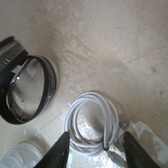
**Question:** Which direction along each gripper axis, and how far, to get the fingertips on the black-rimmed pouch at <30, 90>?
**Answer:** left 4.1 inches, up 0.5 inches, forward 2.6 inches

